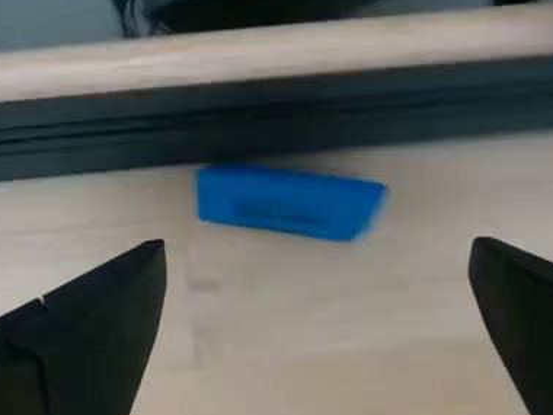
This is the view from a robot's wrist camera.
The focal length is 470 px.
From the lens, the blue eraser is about 13 cm away.
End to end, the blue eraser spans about 5 cm.
